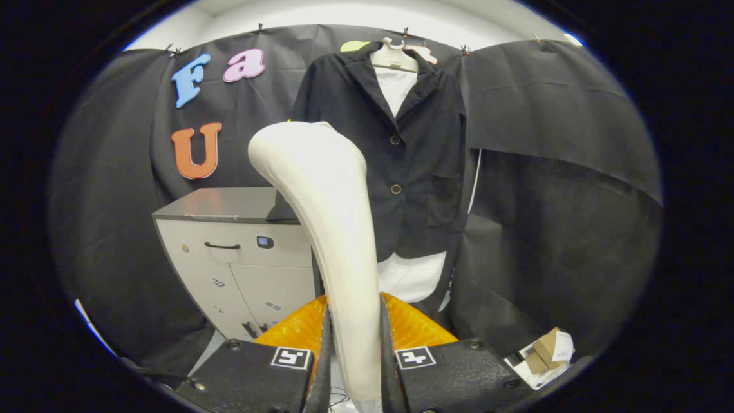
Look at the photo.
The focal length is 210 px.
point column 357, row 290 z-depth: 11.0 cm
depth of the cream garment steamer seen at column 326, row 236: 11.7 cm
distance from camera to the dark jacket seen at column 414, row 151: 47.0 cm
